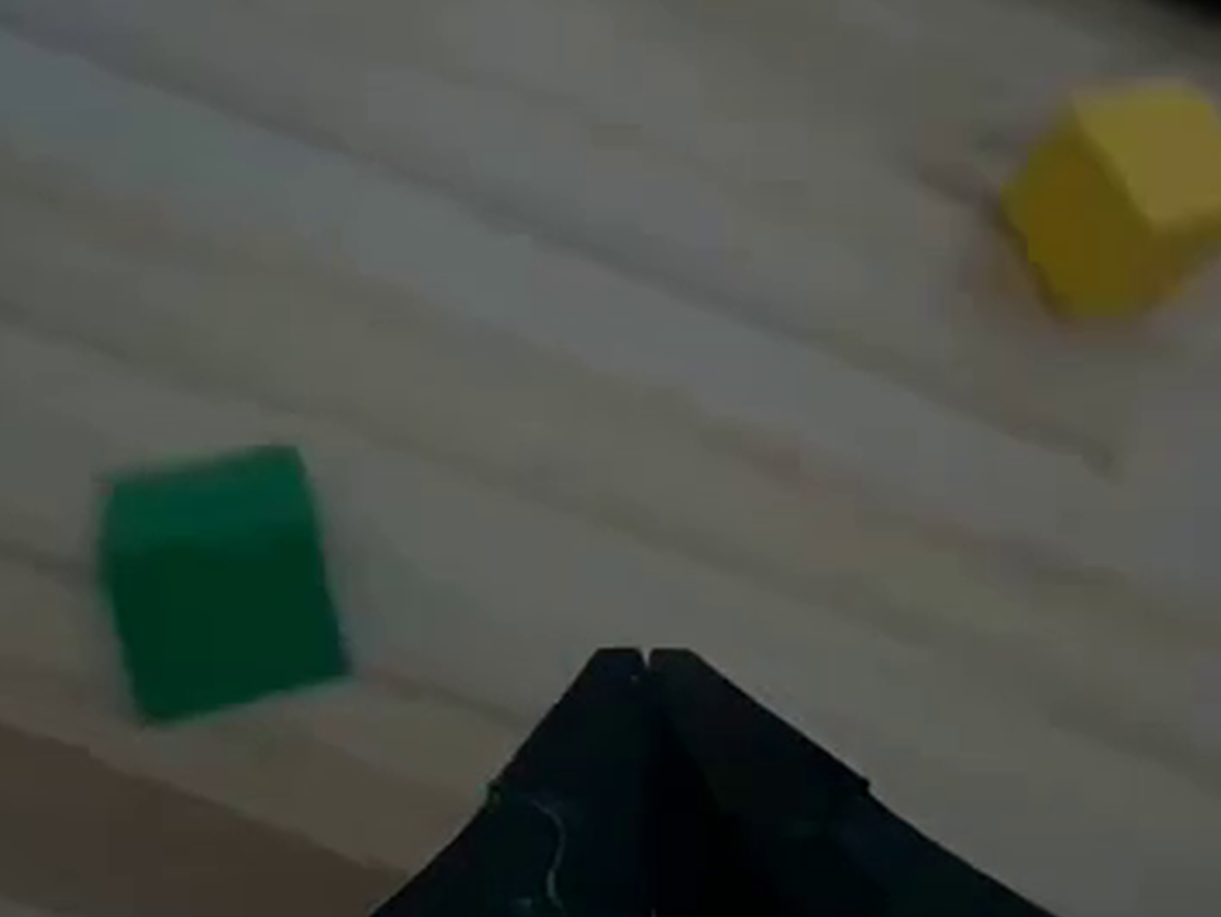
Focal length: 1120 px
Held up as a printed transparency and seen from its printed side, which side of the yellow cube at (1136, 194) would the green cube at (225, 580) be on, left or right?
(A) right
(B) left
B
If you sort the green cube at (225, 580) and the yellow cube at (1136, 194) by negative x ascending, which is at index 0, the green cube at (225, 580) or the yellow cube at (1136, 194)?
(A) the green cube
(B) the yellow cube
B
